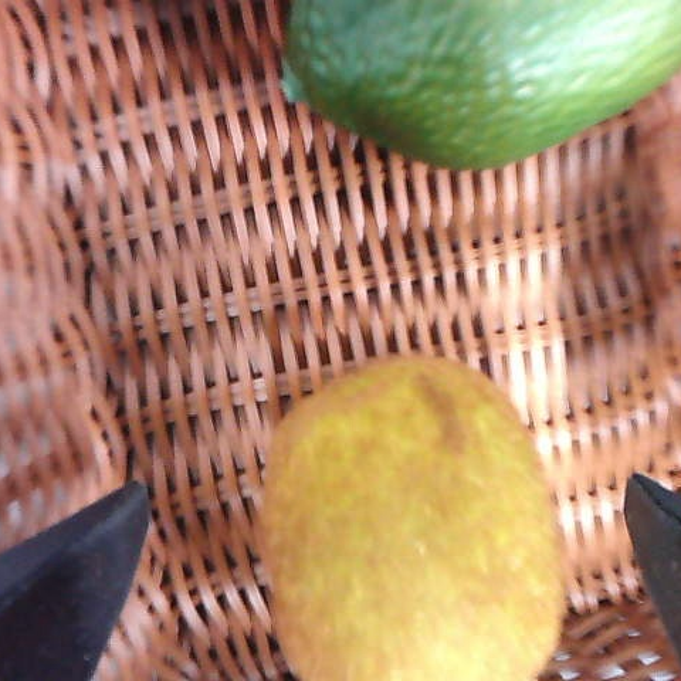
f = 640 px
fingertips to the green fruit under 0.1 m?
yes

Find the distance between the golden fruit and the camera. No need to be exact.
0.11 m

